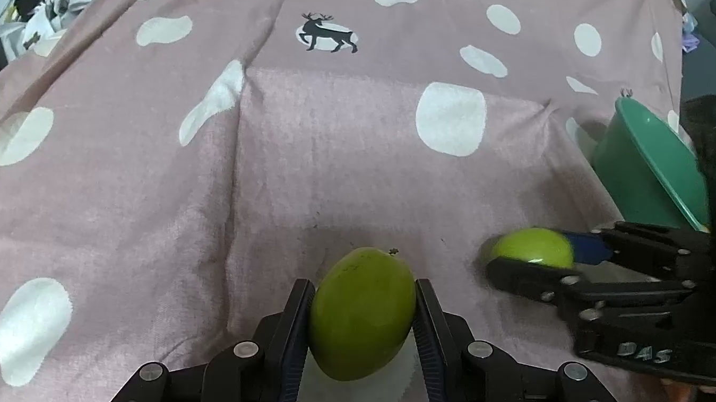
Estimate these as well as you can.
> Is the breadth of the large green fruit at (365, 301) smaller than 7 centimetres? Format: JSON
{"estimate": true}
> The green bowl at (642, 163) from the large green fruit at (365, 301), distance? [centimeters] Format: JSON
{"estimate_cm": 25.3}
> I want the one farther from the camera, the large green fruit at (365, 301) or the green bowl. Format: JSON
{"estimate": "green bowl"}
